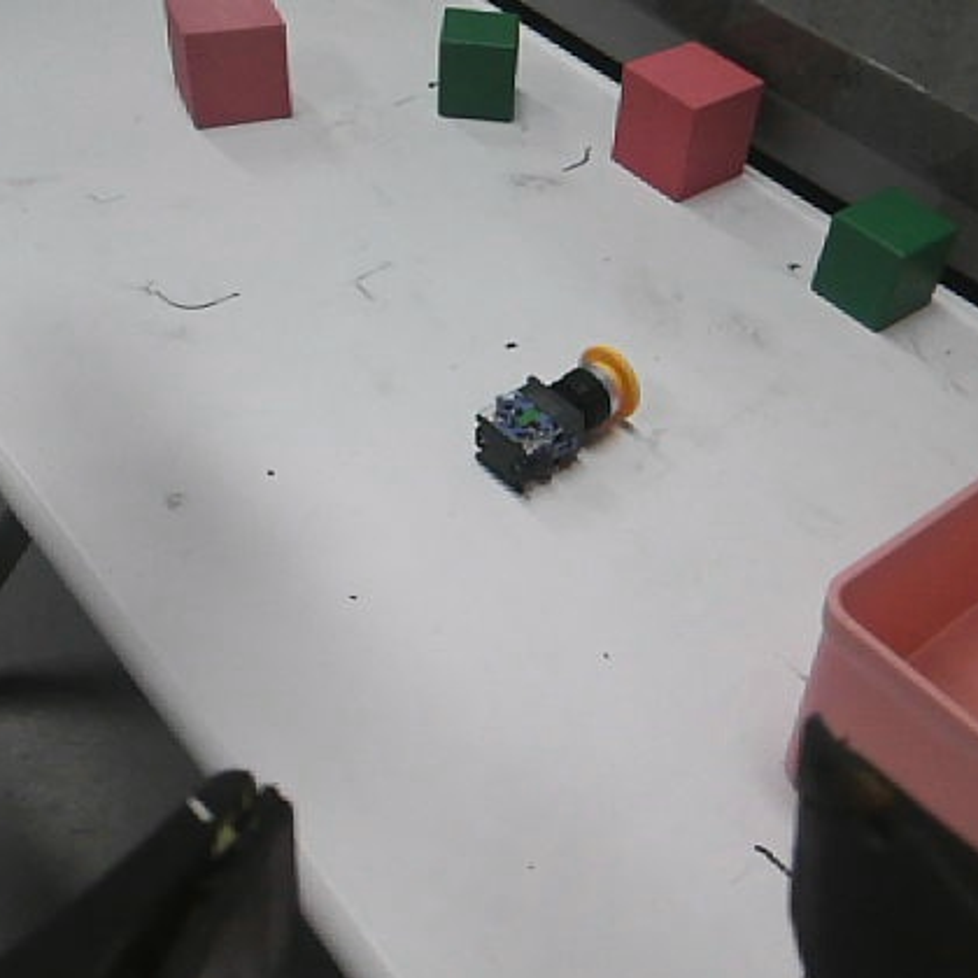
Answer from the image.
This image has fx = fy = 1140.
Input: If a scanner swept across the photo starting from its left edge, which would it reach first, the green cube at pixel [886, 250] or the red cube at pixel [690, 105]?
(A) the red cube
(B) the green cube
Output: A
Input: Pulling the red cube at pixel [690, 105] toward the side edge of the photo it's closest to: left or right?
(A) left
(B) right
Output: B
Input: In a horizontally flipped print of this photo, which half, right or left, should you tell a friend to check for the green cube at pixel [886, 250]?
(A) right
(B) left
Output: B
